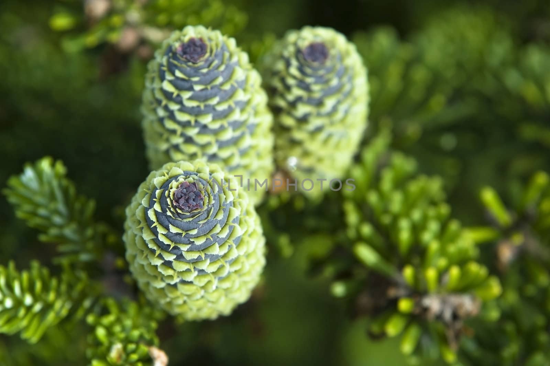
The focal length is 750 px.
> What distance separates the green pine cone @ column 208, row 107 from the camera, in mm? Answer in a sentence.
From the lens, the green pine cone @ column 208, row 107 is about 218 millimetres away.
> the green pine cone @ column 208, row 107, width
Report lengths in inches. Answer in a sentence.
To fit around the green pine cone @ column 208, row 107, the fingers should spread 1.5 inches.
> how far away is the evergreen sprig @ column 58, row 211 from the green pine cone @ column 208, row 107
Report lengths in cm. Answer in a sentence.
The direct distance between the green pine cone @ column 208, row 107 and the evergreen sprig @ column 58, row 211 works out to 5.7 centimetres.
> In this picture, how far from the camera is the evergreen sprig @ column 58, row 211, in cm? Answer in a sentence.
Looking through the camera, the evergreen sprig @ column 58, row 211 is about 22.9 centimetres away.
